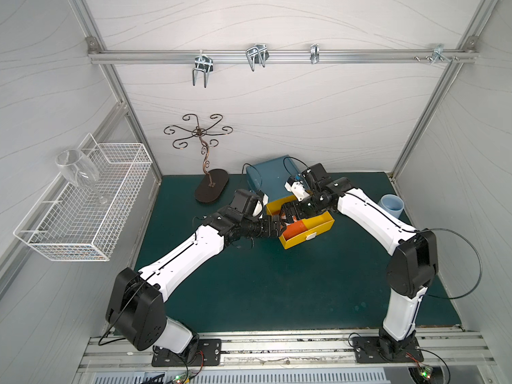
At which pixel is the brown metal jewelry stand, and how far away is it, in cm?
(213, 182), 117.0 cm
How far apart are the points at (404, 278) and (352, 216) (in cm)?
17.3
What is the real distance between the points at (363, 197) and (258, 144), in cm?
64.9
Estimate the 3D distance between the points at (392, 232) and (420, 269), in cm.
9.5
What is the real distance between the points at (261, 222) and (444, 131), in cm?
78.4
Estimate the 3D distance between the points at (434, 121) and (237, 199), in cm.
88.0
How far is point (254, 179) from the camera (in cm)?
91.8
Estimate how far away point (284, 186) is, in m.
0.839
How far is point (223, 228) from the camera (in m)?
0.576
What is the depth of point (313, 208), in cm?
74.7
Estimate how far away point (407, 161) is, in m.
1.180
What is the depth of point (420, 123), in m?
1.029
